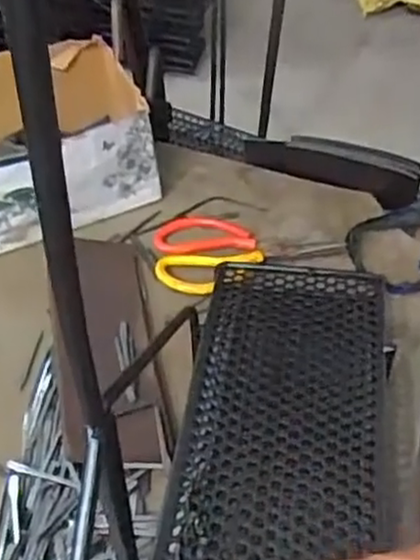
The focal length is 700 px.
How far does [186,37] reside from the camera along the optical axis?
2.135 metres

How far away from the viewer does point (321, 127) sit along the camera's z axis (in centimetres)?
211.0

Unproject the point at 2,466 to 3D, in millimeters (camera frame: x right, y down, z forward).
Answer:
(-164, 149, 555)

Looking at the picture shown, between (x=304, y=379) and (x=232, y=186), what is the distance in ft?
1.088

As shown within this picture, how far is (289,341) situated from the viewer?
22.04 inches

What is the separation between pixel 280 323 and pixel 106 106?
0.457m

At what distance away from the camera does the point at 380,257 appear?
701mm

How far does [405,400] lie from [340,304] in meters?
0.099

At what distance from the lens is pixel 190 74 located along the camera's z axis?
2167mm

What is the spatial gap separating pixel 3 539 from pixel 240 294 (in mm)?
267

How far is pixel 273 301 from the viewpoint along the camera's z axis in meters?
0.597

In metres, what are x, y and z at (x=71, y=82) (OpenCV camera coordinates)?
(-0.164, -0.233, 0.873)

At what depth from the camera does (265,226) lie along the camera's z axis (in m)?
0.753

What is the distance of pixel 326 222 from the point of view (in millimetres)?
764

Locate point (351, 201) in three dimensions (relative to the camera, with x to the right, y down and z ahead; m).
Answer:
(0.159, -0.087, 0.791)

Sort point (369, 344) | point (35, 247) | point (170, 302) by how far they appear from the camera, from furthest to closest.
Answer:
point (35, 247), point (170, 302), point (369, 344)

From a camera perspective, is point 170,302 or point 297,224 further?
point 297,224

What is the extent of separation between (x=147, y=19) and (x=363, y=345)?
1.782 m

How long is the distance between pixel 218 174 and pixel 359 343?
0.335 m

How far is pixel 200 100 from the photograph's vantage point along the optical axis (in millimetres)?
2245

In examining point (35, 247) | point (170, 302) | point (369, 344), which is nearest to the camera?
point (369, 344)

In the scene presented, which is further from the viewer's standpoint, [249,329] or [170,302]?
[170,302]

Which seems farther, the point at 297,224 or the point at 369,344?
the point at 297,224
